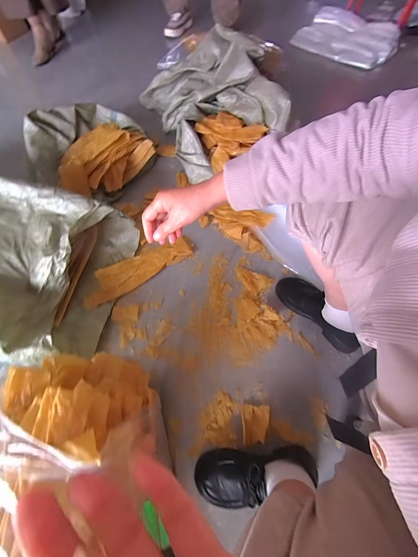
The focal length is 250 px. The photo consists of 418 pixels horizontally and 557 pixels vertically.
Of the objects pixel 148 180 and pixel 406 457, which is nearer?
pixel 406 457

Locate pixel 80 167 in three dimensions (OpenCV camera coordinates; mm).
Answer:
(-441, -386, 809)

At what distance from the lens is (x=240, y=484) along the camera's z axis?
1.685ft

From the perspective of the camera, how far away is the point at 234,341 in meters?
0.675

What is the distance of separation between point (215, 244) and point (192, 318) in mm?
261

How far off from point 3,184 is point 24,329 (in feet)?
1.263

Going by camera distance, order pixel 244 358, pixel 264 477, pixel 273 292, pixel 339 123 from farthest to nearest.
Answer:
pixel 273 292 > pixel 244 358 > pixel 264 477 > pixel 339 123

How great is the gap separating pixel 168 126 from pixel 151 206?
0.830m

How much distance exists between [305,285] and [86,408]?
0.605 metres

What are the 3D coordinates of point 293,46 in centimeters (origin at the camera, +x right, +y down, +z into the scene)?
(47.9, -132.2, 129.7)

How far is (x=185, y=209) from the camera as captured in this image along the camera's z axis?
35.2 centimetres

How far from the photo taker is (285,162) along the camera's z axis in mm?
303

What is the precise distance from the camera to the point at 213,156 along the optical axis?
887 millimetres

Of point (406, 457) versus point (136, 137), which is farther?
point (136, 137)

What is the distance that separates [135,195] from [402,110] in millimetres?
892

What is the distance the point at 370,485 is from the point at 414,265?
0.233 meters

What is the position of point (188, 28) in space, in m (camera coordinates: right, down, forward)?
(-0.136, -1.689, 1.515)

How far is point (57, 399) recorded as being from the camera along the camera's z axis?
319mm

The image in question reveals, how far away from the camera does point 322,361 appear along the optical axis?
66.6 centimetres

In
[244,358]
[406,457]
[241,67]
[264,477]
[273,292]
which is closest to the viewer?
[406,457]

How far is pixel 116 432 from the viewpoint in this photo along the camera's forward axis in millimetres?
348

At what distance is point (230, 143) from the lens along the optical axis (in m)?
0.839

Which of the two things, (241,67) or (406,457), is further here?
(241,67)
